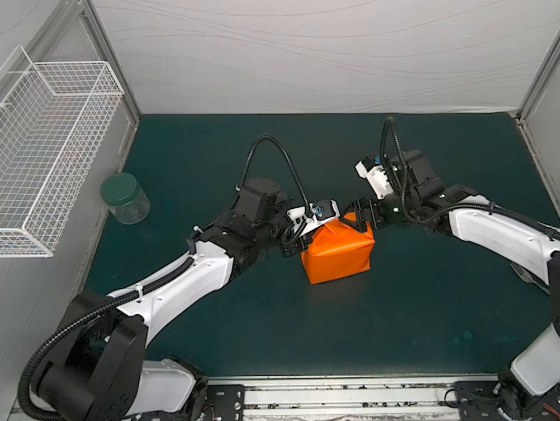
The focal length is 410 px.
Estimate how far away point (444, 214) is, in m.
0.642
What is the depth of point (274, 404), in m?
0.763
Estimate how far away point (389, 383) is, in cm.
78.6
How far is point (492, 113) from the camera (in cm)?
129.3
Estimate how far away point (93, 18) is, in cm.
99.5
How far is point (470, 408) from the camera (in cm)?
74.7
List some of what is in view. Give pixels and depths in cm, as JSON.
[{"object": "aluminium base rail", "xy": [375, 406], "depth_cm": 76.4}, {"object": "white wire basket", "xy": [9, 178], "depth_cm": 70.0}, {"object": "green lidded glass jar", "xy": [129, 203], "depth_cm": 94.0}]
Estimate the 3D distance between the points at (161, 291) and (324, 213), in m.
0.305
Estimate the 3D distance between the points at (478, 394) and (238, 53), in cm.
94.5
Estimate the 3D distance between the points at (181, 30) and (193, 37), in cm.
3.4
